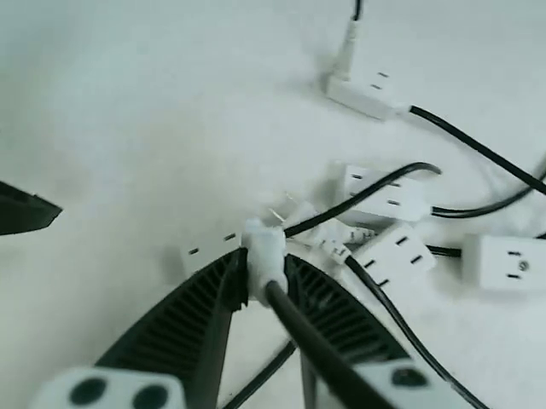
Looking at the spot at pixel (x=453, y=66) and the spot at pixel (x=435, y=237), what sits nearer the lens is the spot at pixel (x=435, y=237).
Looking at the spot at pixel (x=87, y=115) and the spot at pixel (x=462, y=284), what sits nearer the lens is the spot at pixel (x=462, y=284).
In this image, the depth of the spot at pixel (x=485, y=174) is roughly 25.0 cm.
